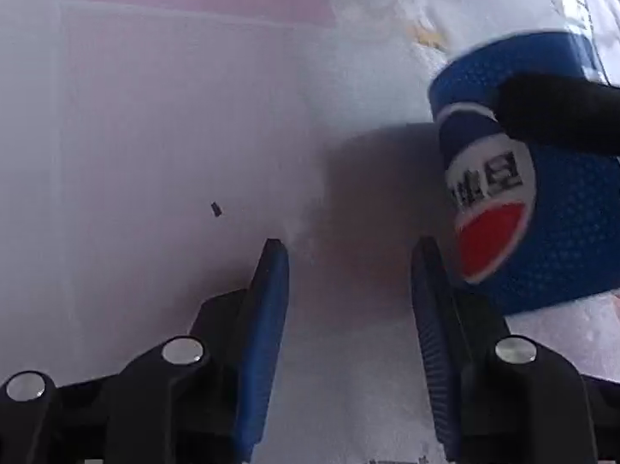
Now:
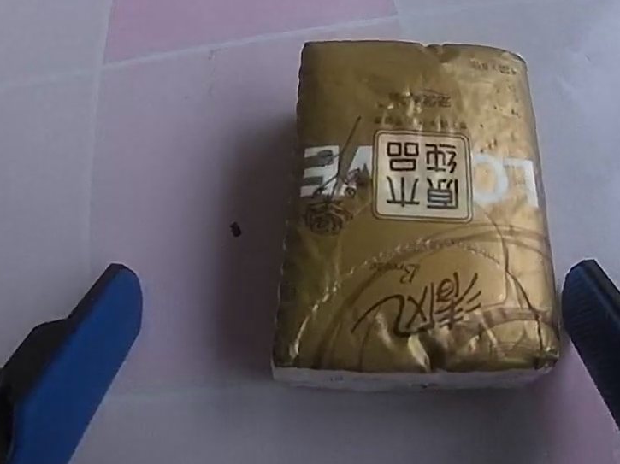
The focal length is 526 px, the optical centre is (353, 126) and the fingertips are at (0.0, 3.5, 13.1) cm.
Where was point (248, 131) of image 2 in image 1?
[219, 114]
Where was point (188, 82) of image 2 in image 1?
[155, 46]
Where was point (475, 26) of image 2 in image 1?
[400, 59]
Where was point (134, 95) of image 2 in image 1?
[99, 43]
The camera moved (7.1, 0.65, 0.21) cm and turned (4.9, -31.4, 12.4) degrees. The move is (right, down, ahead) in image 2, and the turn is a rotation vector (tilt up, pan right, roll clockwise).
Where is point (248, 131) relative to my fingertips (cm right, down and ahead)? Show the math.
Same point in image 1: (219, 114)
Lens distortion: small
Corrected for the turn = (219, 114) rotated by (-4.9, 31.4, -12.4) degrees = (518, 157)
Disparity in x = 518 - 248 = 270 px
Pixels from centre = 518 - 353 = 165 px
Depth = (focal length * move right - pixels from centre * move ahead) / disparity = (526 * 7.1 - 165 * 0.21) / 270 = (3734.6 - 34.65) / 270 = 3699.95 / 270 = 13.7 cm
Right of the camera = (x - centre x) * depth / focal length = (248 - 353) * 13.7 / 526 = -2.7 cm
Down from the camera = (y - centre y) * depth / focal length = (131 - 126) * 13.7 / 526 = 0.1 cm
From the fingertips = (right, down, depth) - fingertips = (-2.7, 0.1, 13.7) - (0.0, 3.5, 13.1) = (-2.7, -3.4, 0.6) cm
Between the fingers? no
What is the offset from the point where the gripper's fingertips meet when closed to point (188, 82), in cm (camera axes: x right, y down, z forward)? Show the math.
Same point in image 1: (155, 46)
Lens distortion: significant, but it mostly cancels in the depth
Corrected for the turn = (155, 46) rotated by (-4.9, 31.4, -12.4) degrees = (444, 106)
Disparity in x = 444 - 188 = 256 px
Pixels from centre = 444 - 353 = 91 px
Depth = (focal length * move right - pixels from centre * move ahead) / disparity = (526 * 7.1 - 91 * 0.21) / 256 = (3734.6 - 19.11) / 256 = 3715.49 / 256 = 14.5 cm
Right of the camera ≈ -4.7 cm
Down from the camera ≈ -1.3 cm
From the fingertips = (right, down, depth) - fingertips = (-4.7, -1.3, 14.5) - (0.0, 3.5, 13.1) = (-4.7, -4.8, 1.4) cm
Between the fingers? no
